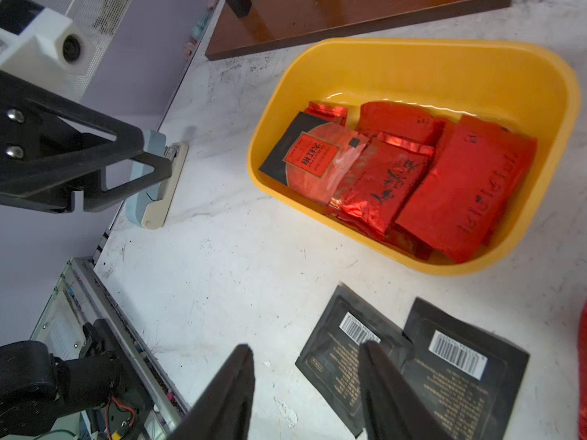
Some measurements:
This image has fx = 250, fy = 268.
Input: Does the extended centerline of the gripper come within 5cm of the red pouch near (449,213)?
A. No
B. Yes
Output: A
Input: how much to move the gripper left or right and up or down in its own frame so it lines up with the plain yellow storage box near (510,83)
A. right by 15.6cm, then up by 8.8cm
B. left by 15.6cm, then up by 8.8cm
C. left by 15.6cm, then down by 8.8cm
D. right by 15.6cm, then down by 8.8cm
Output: A
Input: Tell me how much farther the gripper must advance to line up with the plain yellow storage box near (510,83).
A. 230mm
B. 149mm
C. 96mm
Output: B
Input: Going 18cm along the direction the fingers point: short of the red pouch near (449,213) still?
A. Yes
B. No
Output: B
